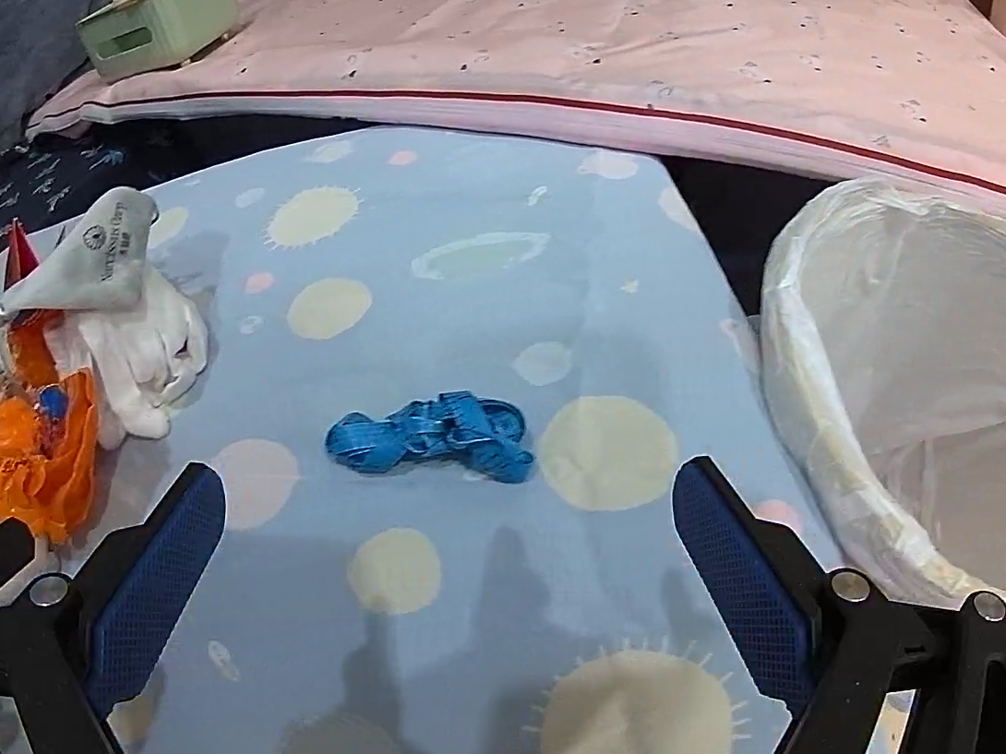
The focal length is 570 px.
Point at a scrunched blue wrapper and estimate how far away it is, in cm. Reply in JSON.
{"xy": [429, 436], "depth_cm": 20.9}
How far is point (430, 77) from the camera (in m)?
0.404
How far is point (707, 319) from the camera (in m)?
0.242
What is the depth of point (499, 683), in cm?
15.6
